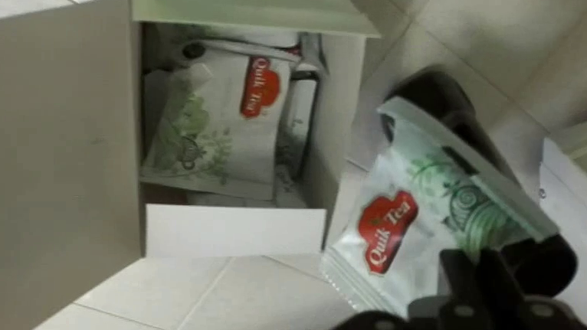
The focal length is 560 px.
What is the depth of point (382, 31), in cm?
38.0
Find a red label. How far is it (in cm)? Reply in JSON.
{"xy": [263, 85], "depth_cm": 29.6}
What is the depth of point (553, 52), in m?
0.423
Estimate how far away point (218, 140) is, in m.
0.295
